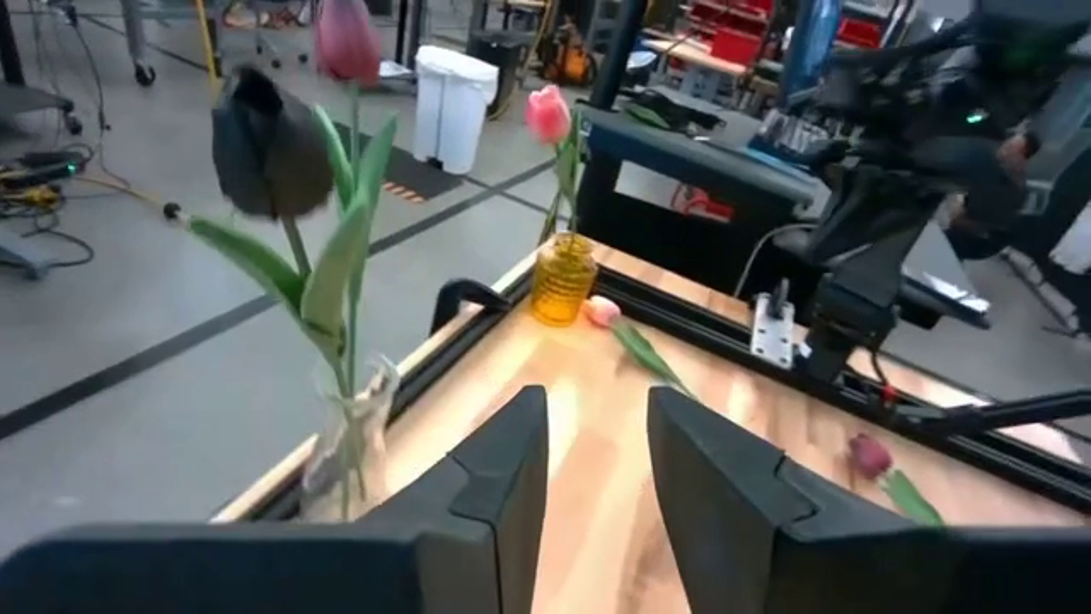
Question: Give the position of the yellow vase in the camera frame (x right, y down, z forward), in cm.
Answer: (1.8, -4.7, 63.0)

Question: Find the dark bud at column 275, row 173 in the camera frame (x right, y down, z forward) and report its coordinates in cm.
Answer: (-8.1, -4.1, 16.1)

